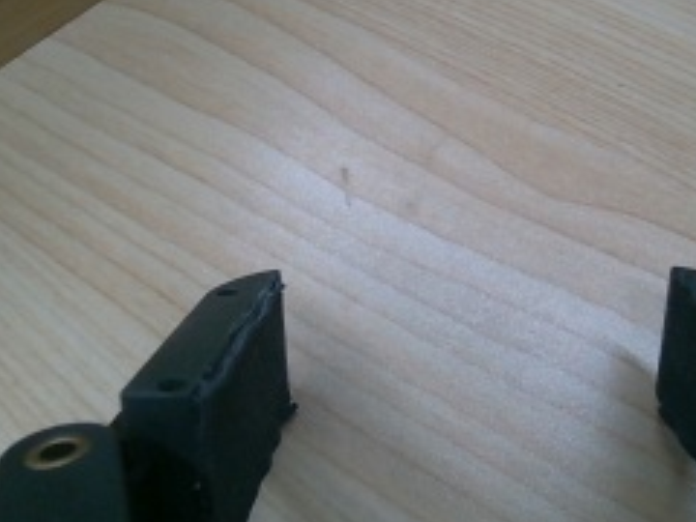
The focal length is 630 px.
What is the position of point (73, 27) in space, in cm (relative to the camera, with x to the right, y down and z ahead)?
(-6.7, -5.7, 16.3)

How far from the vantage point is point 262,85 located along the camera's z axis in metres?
0.147

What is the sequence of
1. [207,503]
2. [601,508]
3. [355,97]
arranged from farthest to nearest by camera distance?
[355,97] → [601,508] → [207,503]

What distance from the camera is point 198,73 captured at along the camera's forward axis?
15.1 cm

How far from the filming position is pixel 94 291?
0.403 ft

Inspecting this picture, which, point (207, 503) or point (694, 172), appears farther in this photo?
point (694, 172)

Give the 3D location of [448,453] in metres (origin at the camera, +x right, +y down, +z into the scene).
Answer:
(0.016, 0.031, 0.100)

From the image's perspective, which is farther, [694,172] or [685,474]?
[694,172]

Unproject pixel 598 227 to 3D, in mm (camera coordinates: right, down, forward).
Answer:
(49, -7, 119)

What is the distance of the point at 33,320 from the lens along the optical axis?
0.397 ft

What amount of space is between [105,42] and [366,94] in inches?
2.62

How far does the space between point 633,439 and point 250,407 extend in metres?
0.062

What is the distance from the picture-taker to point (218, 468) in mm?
66

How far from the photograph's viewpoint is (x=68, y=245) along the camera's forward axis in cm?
12.9

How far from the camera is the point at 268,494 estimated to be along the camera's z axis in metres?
0.100

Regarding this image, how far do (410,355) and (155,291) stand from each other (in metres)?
0.049

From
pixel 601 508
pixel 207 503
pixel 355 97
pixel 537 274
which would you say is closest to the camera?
pixel 207 503

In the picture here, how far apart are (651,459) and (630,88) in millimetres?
84

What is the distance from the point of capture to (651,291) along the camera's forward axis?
0.110 metres

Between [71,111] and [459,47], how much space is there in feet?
0.294

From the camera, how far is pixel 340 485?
3.91 inches

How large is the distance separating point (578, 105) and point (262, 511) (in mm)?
104
